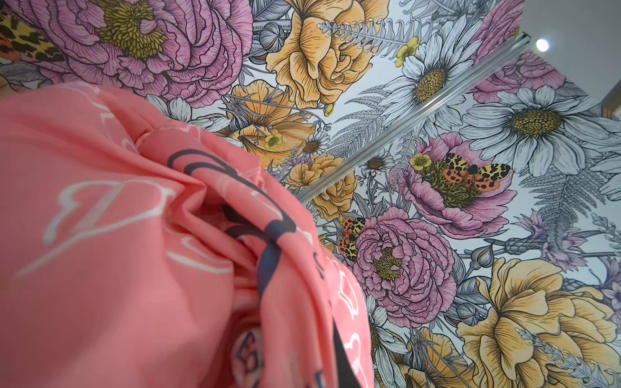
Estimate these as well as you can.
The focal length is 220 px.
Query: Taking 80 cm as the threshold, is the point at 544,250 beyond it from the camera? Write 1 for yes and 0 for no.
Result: 0
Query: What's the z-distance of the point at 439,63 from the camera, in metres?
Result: About 0.618 m from the camera.
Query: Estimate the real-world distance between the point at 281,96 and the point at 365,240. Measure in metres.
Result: approx 0.542 m
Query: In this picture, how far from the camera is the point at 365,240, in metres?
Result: Its depth is about 0.791 m.
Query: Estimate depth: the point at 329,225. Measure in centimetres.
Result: Roughly 89.5 cm.
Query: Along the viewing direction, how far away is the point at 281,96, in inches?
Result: Its depth is about 21.3 in.
